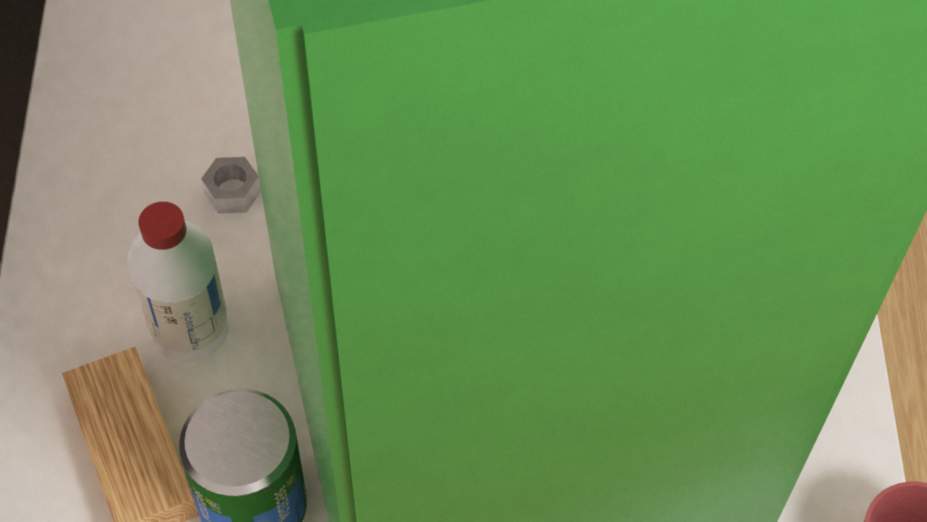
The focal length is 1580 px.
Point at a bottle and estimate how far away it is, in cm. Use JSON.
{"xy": [178, 284], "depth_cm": 106.8}
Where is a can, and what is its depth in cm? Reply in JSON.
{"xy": [243, 460], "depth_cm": 99.6}
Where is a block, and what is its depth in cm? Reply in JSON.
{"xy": [129, 441], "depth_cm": 108.8}
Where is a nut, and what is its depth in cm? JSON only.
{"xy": [227, 172], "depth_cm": 123.1}
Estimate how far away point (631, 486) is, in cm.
90.4
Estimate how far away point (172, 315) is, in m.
1.10
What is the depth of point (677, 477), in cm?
91.0
